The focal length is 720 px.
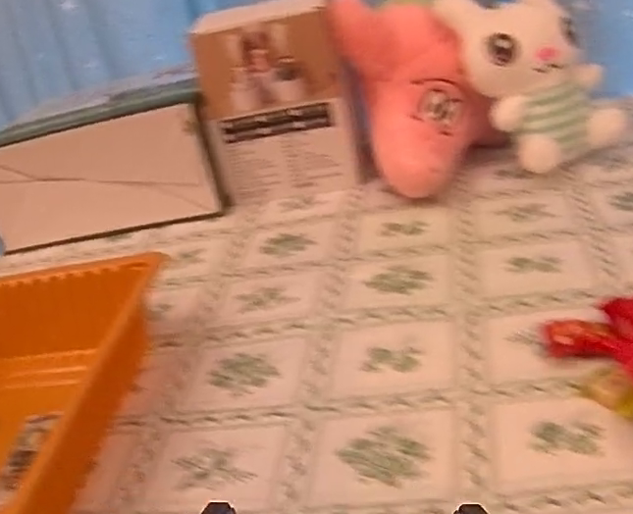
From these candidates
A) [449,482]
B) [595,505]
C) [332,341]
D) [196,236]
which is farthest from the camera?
[196,236]

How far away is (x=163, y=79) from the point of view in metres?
0.79

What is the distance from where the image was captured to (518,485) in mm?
347

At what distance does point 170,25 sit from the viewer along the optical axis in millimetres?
1038

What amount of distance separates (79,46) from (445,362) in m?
0.88

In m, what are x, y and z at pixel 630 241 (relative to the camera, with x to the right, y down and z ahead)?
(0.235, -0.016, 0.519)

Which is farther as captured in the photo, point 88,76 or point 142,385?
point 88,76

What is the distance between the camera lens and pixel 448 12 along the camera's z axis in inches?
25.52

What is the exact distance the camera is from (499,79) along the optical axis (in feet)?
2.06

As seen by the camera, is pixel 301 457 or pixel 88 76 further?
pixel 88 76

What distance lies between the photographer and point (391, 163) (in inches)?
25.87

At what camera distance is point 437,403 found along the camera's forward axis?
418mm

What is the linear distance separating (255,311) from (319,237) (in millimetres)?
114

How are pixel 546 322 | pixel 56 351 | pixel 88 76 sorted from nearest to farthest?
1. pixel 546 322
2. pixel 56 351
3. pixel 88 76

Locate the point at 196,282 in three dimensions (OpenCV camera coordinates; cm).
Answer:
(-10.1, 2.0, 61.6)

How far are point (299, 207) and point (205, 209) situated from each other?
0.316 ft

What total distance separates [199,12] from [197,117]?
1.410ft

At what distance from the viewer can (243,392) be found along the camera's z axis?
18.50 inches

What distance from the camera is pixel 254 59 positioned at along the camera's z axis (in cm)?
67.3

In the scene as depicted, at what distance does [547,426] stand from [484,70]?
0.36 m

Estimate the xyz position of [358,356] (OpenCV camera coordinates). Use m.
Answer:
(0.027, 0.065, 0.475)

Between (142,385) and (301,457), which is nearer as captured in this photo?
(301,457)

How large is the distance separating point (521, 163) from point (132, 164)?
0.37 metres
